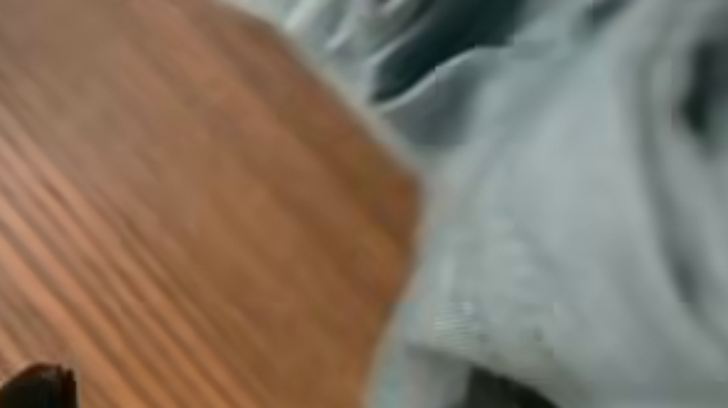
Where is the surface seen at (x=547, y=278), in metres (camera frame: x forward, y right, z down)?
(0.121, 0.026, 0.010)

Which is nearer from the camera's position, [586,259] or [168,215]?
[586,259]

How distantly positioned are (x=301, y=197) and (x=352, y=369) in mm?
38

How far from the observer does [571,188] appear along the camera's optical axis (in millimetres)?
118

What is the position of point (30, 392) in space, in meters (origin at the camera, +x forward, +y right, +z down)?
(0.081, -0.034, 0.019)

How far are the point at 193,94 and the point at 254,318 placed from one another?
0.165ft

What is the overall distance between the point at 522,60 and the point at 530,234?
0.027 m

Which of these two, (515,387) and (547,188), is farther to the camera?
(547,188)

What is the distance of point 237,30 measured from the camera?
0.534 ft

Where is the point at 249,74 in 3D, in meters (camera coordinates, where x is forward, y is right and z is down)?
(0.164, -0.024, -0.027)

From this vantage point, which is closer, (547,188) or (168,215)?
(547,188)

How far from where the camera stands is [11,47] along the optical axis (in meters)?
0.173

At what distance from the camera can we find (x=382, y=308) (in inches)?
6.67

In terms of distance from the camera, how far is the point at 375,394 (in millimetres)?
174

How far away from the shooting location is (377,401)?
174mm

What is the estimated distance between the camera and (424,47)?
12.6 centimetres

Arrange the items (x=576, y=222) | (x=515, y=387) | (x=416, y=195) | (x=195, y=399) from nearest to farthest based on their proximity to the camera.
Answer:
(x=515, y=387)
(x=576, y=222)
(x=416, y=195)
(x=195, y=399)

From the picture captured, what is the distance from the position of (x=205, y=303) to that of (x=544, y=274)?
84 mm

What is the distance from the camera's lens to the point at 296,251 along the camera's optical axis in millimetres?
171

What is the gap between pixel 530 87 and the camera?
0.402 feet

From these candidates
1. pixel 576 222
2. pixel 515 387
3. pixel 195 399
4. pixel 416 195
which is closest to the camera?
pixel 515 387

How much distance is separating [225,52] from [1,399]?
100mm

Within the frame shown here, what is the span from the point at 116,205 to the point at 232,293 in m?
0.033
